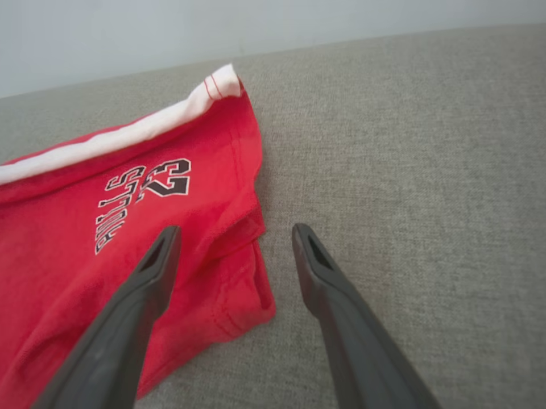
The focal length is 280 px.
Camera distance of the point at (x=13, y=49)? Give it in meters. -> 0.364 m.
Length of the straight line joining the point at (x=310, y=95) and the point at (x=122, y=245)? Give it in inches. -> 5.0 in.
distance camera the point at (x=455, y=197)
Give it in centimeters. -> 11.7 cm.
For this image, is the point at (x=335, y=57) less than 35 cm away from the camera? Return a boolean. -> True
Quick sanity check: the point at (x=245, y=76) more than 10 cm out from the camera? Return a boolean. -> True
